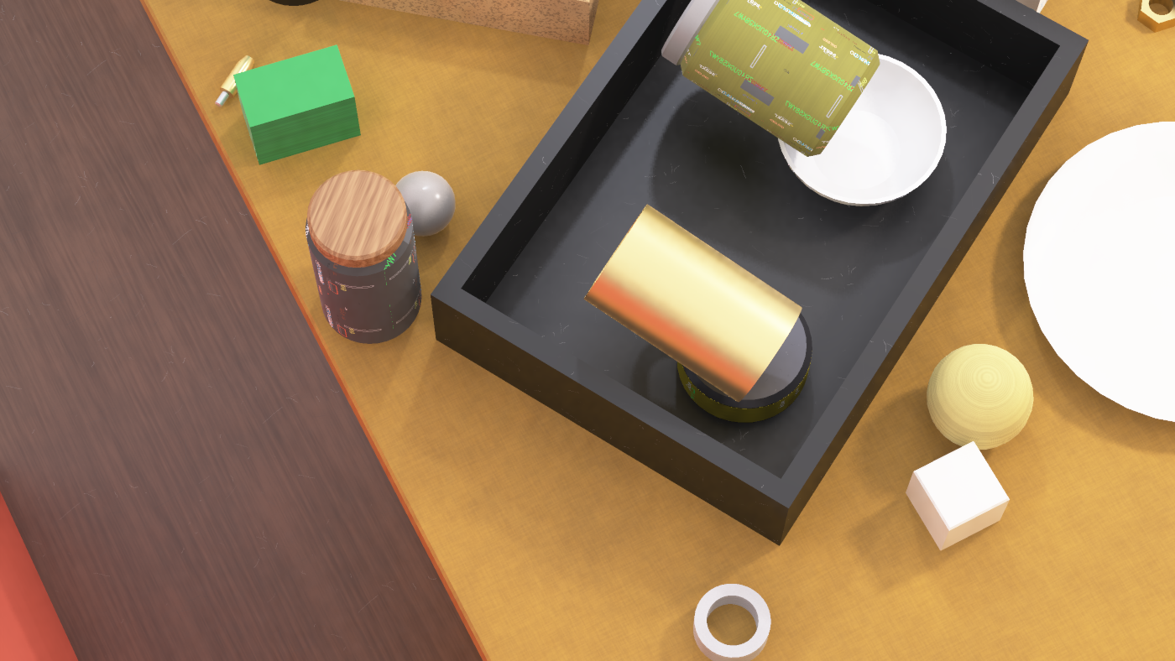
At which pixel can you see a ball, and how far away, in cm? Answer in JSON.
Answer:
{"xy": [427, 201], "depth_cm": 172.2}

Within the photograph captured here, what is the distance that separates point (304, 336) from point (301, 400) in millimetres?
64

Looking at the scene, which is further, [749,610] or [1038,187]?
[1038,187]

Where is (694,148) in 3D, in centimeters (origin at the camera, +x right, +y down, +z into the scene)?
(7.1, -12.2, 178.0)

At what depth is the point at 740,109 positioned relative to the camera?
1705 mm

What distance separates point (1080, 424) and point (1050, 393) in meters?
0.027

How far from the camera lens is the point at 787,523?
1.648 metres

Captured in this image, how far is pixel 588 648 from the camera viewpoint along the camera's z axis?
1.653 meters

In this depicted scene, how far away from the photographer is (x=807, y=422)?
1.707 metres

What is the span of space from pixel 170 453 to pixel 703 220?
0.858m

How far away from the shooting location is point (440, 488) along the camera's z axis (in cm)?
169.2

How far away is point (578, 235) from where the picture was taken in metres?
1.756

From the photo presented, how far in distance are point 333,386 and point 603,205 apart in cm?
77.5

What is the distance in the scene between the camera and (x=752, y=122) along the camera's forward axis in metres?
1.788

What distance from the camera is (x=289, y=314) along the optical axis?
251.3 centimetres

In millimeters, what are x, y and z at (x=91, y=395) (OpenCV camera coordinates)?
(-461, 61, 2481)
